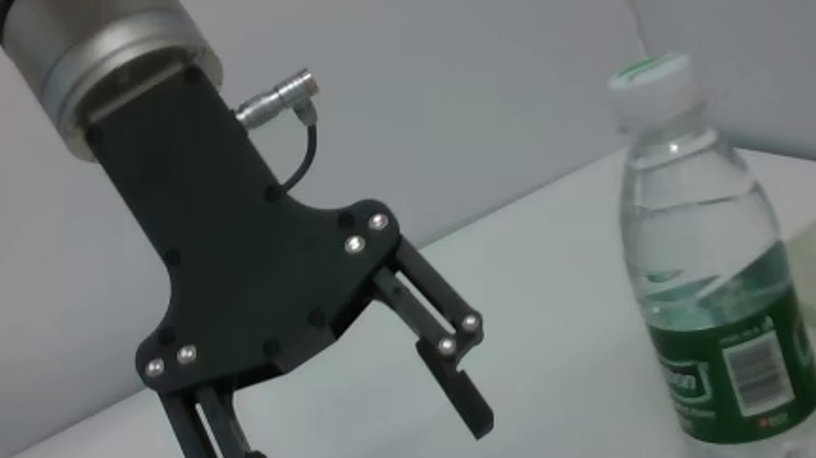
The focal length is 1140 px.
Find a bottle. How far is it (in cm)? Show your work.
Location: (703, 249)
Edges: (635, 296), (784, 255)
Span in pixels = √((784 - 635)² + (296 - 255)²) = 155 px
Physical span ≈ 5.6 cm
Distance from the camera = focal length × physical span / span in pixels = 1140 × 5.6 / 155 = 41.2 cm
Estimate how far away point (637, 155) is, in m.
0.423
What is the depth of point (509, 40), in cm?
89.8
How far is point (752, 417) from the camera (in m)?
0.436
